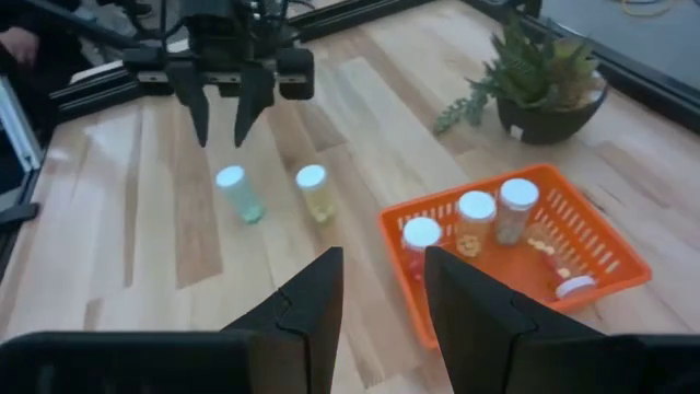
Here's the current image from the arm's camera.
**Question:** Where should a robot be, right or left of the dark pot at <538, 127>, to pull it away from the side edge of the picture it's nearest?
**Answer:** left

**Question:** If objects in the photo were listed from top to bottom, which of the white cap at <518, 193> or the potted plant would come earlier?
**Answer:** the potted plant

**Question:** If this photo were printed and then turned round through a half circle, which side would the potted plant be on, left or right?
**Answer:** left

**Question:** Looking at a transparency of this image from the side where it reads correctly, is the potted plant to the left or right?
**Answer:** right

